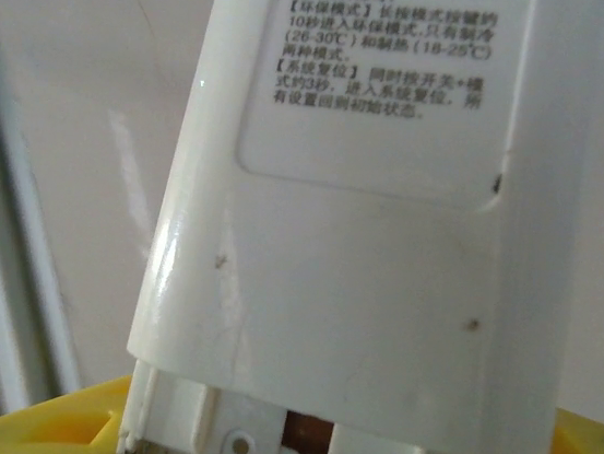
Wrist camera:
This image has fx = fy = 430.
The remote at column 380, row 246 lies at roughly 2 in from the camera.
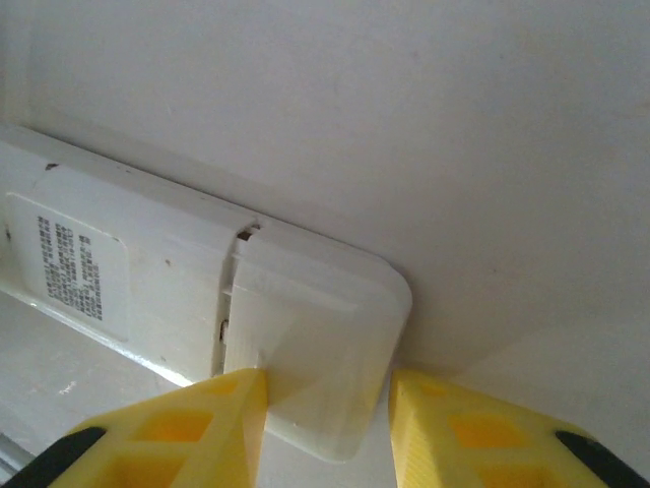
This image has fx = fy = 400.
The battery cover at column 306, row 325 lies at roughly 3 in from the camera.
